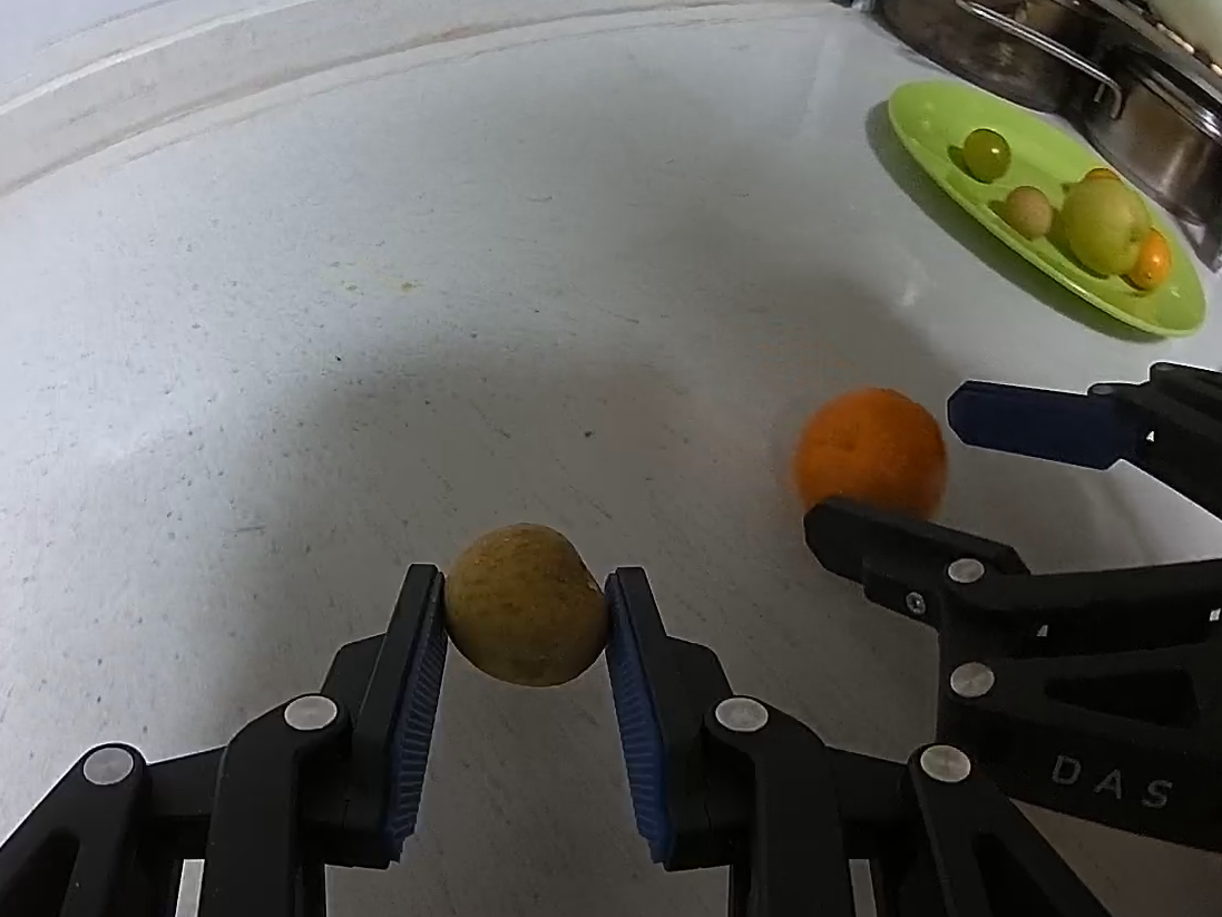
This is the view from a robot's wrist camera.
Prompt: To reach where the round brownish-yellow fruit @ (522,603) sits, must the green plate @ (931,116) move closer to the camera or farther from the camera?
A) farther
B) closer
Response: B)

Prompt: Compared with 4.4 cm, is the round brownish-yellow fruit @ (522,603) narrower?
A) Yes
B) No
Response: A)

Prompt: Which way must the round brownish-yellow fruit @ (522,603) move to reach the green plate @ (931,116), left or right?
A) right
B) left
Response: A)

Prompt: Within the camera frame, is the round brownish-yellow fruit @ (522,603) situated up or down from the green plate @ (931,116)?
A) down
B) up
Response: A)

